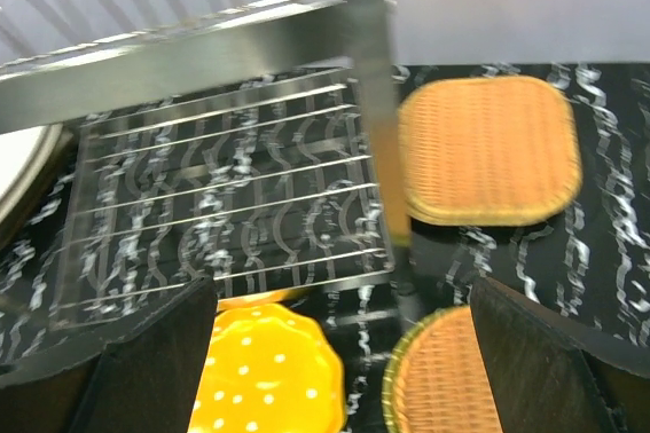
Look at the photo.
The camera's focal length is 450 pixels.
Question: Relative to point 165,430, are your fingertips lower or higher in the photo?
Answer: The fingertips are higher in the photo.

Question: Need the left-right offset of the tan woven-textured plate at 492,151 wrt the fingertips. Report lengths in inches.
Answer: 7.0 in to the right, approximately.

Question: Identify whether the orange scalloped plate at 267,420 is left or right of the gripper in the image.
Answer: For the orange scalloped plate at 267,420, it's left.

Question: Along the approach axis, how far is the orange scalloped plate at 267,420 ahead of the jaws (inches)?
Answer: Approximately 2.3 in.

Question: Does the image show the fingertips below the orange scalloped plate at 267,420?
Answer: No.

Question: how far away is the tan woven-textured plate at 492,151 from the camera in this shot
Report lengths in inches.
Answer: I'd estimate 21.3 in.

